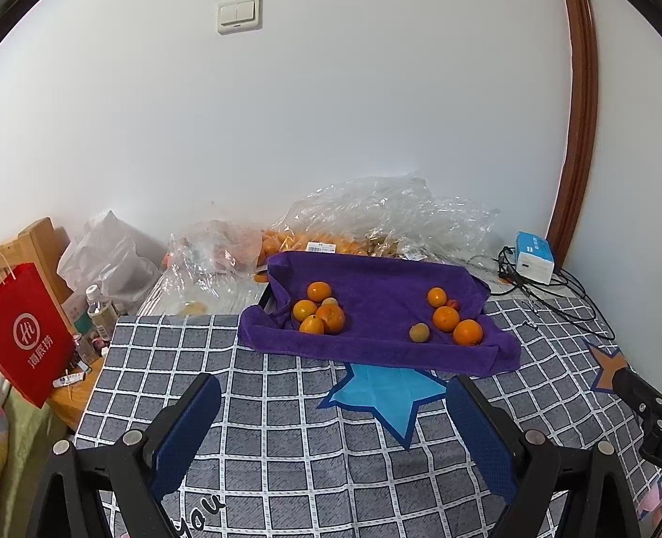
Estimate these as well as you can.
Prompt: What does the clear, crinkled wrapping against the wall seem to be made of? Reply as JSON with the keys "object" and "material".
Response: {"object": "clear crinkled wrapping", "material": "plastic"}

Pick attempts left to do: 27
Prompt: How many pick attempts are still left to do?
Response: There are 27 pick attempts left to do.

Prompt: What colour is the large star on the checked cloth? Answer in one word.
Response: Blue

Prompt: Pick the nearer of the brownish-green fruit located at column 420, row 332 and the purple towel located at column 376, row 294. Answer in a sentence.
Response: The brownish-green fruit is closest.

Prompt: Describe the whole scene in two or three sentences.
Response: A table with a grey and white checked cloth stands against a pale wall, and a purple cloth on it holds several orange fruits and a brownish-green one. Clear plastic bags lie behind the purple cloth, with a red bag and some bottles to the left and a blue and white box with black cables to the right. Dark gripper parts with blue pads reach in from the bottom of the view.

